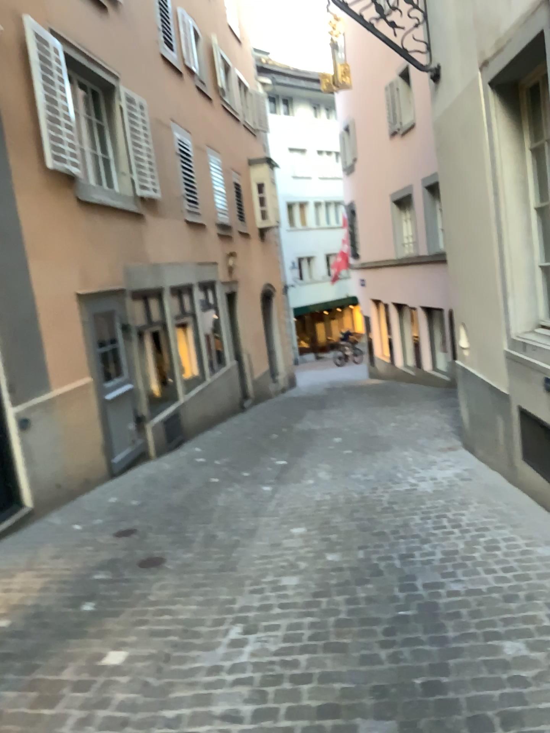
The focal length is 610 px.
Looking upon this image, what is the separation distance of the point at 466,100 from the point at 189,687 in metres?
4.13

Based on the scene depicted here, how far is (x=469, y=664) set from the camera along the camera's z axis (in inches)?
90.7

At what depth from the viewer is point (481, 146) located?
4273 mm

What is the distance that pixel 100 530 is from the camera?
184 inches

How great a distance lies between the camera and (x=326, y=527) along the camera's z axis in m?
4.23

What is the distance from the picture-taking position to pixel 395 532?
3.91m

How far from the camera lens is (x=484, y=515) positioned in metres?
3.98

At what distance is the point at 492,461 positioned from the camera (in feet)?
16.2

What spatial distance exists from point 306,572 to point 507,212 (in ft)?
9.02

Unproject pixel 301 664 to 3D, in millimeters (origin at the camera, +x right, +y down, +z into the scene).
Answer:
(109, 1229, 2459)

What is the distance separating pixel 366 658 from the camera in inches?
95.9

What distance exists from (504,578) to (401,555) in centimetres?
64

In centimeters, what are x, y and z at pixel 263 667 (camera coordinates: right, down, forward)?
(-4, 125, 248)

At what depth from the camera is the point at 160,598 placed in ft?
10.9

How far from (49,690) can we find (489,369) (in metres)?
3.64

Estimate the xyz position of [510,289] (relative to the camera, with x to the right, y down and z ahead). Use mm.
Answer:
(1658, -487, 4297)

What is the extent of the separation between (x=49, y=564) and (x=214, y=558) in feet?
3.66
